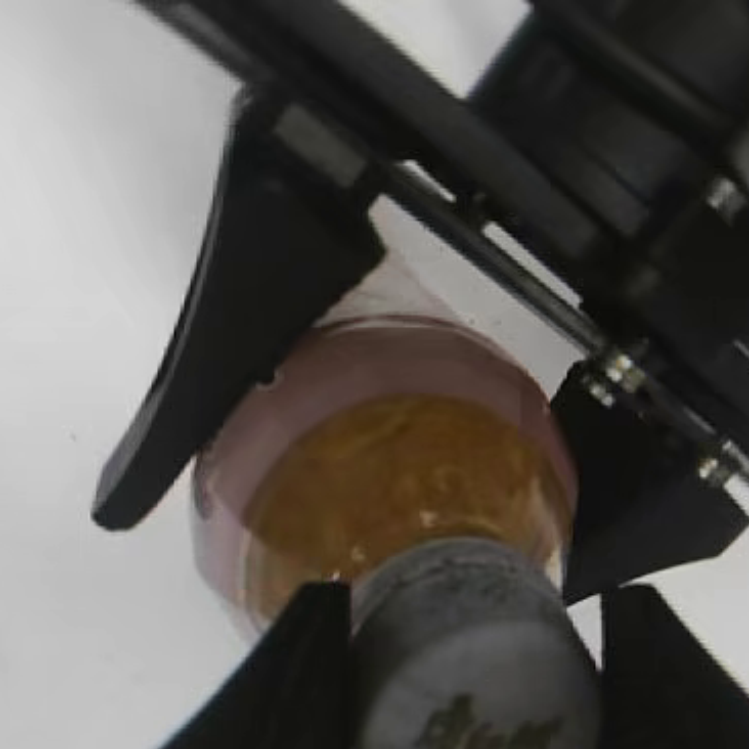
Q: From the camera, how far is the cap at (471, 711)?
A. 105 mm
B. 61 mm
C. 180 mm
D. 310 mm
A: A.
